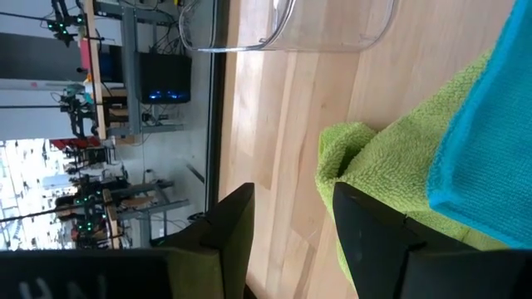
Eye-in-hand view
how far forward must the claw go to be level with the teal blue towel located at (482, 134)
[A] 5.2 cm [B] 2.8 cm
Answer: B
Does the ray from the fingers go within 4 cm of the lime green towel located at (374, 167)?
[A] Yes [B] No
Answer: B
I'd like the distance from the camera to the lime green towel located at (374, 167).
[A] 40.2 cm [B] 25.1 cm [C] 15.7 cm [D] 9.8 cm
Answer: C
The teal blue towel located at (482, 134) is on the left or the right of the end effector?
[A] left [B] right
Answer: B
